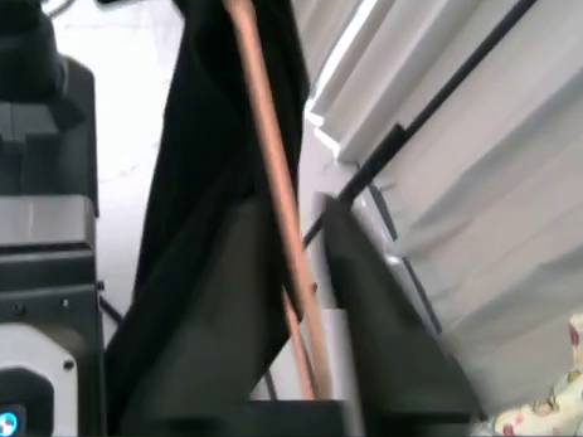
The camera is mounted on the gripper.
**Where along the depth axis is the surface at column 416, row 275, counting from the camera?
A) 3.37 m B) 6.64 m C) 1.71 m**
C

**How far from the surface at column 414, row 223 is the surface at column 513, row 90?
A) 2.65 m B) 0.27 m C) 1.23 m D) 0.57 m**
D

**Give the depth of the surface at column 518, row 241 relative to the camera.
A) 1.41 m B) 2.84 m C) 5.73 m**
A

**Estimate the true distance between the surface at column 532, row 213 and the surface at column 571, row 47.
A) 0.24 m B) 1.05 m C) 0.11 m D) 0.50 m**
D

